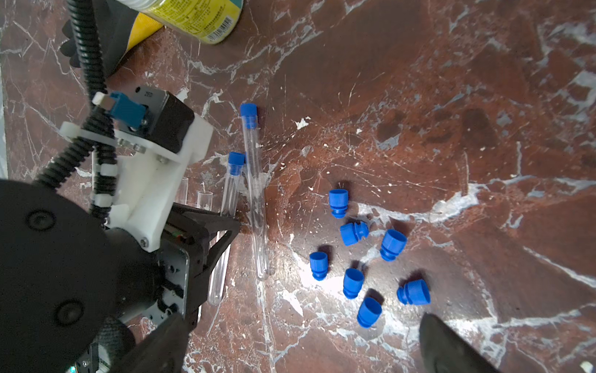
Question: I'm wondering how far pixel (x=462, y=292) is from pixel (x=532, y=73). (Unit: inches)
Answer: Straight line: 5.5 inches.

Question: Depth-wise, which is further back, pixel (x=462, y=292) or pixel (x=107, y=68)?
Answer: Pixel (x=107, y=68) is more distant.

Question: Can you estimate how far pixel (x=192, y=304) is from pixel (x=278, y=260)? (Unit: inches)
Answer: roughly 3.7 inches

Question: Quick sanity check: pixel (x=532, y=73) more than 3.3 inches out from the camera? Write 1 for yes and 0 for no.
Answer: 1

